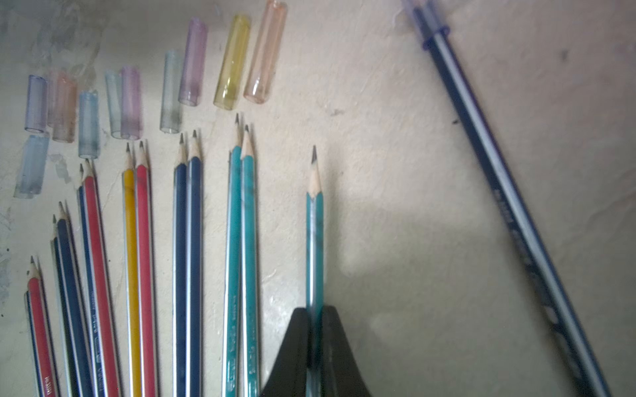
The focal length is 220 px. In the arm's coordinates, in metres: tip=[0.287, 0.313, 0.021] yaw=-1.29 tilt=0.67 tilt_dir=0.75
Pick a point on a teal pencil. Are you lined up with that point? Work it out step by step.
Teal pencil: pixel (315, 223)
Spot straight below the gripper: (321, 316)
Error right in the picture ≈ -0.001 m
Error up in the picture ≈ 0.041 m
Picture right, in the arm's axes = (cos(yaw), sin(yaw)) = (cos(-1.29), sin(-1.29)) = (0.277, -0.961)
Picture up, in the arm's axes = (-sin(yaw), cos(yaw)) = (0.961, 0.277)
Move = error right × picture right + error up × picture up = -0.001 × (0.277, -0.961) + 0.041 × (0.961, 0.277) = (0.039, 0.012) m
Target = tip + move = (0.287, 0.313) + (0.039, 0.012) = (0.326, 0.325) m
Distance to move = √(0.039² + 0.012²) = 0.041 m
Lined up (within 0.02 m)? 0.041 ≥ 0.02, so no
